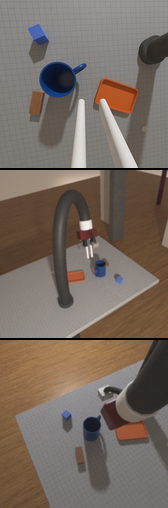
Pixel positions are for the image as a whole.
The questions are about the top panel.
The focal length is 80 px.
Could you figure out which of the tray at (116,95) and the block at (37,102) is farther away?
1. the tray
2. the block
1
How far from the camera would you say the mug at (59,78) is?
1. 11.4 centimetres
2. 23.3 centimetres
2
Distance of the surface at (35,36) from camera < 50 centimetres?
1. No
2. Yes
2
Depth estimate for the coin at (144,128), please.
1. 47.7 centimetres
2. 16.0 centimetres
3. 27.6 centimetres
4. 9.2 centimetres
3
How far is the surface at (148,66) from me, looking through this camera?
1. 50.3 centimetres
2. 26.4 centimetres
2
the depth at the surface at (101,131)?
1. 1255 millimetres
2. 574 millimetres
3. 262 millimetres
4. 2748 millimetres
3
